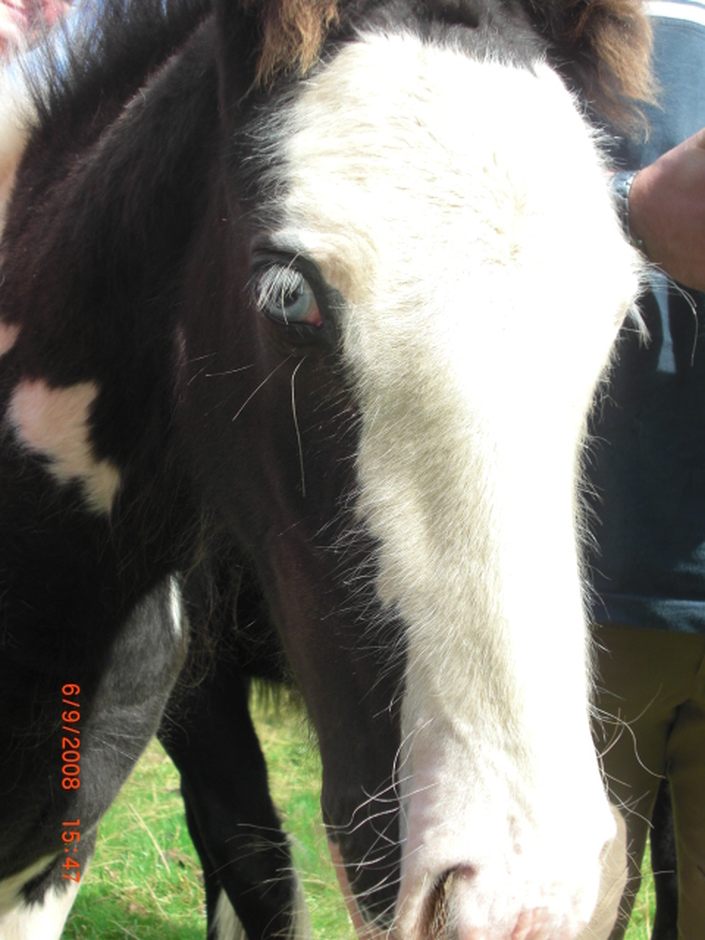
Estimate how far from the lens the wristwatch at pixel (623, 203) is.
~40.0 in
